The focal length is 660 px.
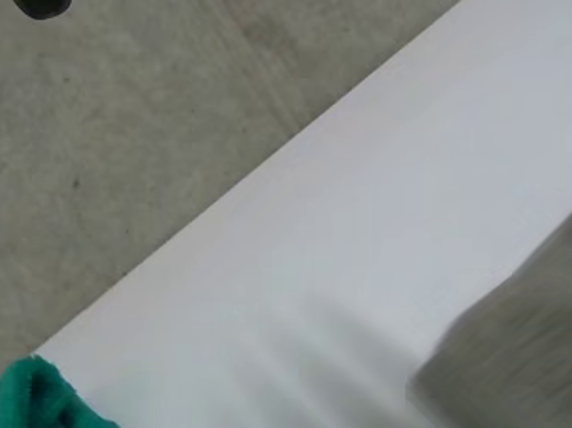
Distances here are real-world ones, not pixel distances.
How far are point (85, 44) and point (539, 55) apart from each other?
1.294 ft

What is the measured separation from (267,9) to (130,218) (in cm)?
25.2

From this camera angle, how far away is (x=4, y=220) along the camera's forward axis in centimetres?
59.8

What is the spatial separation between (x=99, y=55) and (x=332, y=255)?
0.320 meters

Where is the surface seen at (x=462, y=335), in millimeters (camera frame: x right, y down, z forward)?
(80, 54, 298)

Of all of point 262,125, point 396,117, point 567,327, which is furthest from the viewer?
point 262,125

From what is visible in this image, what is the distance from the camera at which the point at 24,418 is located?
0.353 meters

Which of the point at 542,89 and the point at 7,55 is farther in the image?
the point at 7,55

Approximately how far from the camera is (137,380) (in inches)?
17.50

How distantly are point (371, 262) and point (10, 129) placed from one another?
37.0cm

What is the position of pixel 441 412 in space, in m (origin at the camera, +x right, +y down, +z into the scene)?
(0.063, 0.080, 0.271)

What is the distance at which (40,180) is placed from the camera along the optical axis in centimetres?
60.4

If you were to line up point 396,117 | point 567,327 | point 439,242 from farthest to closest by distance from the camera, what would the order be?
point 396,117 → point 439,242 → point 567,327

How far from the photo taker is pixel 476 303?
1.015ft

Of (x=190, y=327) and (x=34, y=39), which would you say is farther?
(x=34, y=39)

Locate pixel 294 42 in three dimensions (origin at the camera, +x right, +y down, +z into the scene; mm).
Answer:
(9, -180, 673)

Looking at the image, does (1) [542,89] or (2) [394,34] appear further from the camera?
(2) [394,34]

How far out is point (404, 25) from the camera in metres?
0.720

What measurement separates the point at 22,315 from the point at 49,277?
0.042m

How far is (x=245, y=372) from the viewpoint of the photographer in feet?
1.237

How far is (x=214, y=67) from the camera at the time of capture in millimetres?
646

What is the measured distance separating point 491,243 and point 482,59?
0.264m

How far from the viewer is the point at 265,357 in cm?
37.7
